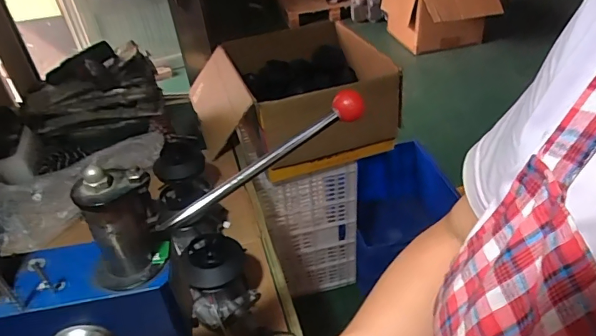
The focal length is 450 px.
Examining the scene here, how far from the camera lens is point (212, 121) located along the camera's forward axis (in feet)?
4.138

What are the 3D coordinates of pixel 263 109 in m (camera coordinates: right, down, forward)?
(-0.086, -0.145, 1.122)

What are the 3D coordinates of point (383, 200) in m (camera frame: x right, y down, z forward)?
(0.406, 0.153, 2.115)

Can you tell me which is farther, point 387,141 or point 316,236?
point 316,236

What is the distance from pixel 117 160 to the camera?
1.061 meters

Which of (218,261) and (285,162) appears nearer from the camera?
(218,261)

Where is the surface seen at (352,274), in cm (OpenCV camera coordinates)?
(20.1, 39.0, 164.8)

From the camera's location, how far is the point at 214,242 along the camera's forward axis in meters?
0.777

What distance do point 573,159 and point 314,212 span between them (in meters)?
1.241

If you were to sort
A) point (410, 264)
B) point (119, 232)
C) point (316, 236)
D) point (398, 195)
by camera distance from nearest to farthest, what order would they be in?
point (119, 232), point (410, 264), point (316, 236), point (398, 195)

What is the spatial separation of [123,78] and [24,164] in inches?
13.11

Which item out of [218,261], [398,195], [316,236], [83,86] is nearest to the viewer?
[218,261]

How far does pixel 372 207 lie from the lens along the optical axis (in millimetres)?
2089

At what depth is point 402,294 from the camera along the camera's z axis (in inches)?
14.42

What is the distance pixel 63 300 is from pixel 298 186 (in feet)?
3.302

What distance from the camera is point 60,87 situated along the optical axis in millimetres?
1238

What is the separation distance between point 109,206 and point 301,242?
117.7 cm

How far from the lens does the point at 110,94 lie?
1.269 metres

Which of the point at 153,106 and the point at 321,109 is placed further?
the point at 153,106

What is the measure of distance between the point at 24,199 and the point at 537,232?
109.1 centimetres

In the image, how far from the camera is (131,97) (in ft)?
4.228

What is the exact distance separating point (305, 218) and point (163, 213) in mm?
658

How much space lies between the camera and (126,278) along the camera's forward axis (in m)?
0.375
